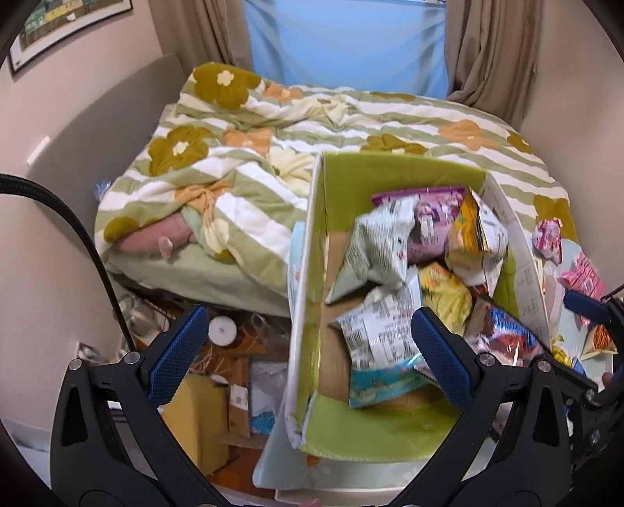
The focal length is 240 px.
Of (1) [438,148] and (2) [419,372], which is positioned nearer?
(2) [419,372]

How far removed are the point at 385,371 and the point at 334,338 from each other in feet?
0.274

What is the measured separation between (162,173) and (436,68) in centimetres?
152.6

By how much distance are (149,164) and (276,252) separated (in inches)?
23.71

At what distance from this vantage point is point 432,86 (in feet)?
3.681

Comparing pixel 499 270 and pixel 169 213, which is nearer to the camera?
pixel 499 270

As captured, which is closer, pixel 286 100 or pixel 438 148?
pixel 438 148

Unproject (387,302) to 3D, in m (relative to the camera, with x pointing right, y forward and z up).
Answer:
(0.074, 0.216, -0.059)

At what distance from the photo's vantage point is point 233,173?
0.655m

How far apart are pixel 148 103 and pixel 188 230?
30.14 inches

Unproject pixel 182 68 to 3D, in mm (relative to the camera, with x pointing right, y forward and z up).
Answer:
(-731, 962, 979)

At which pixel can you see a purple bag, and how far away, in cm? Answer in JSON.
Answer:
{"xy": [425, 211], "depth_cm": 25.8}

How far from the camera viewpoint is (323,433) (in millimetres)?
139

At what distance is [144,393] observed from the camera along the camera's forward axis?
0.155 ft

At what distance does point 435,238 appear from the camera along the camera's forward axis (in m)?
0.249

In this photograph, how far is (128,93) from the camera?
0.669 m

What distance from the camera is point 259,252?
53.0 centimetres

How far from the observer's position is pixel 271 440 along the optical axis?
162 millimetres
